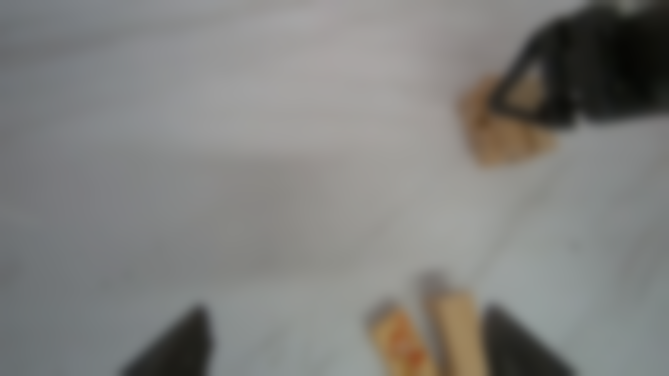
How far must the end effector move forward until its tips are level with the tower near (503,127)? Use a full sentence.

For the fingertips to be even with the tower near (503,127), the arm must advance 7.1 in.

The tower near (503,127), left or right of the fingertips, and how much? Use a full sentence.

For the fingers to line up with the tower near (503,127), the hand should shift 5.7 in to the right.

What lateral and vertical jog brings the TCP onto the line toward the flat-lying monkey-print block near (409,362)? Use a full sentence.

In the plane at right angles to the fingers, the tool must move to align with the flat-lying monkey-print block near (409,362) by 1.8 in to the right and 4.8 in down.

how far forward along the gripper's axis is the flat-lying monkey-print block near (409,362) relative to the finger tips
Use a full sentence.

The flat-lying monkey-print block near (409,362) lies ahead of the gripper tips, along the gripper axis, by 2.3 in.

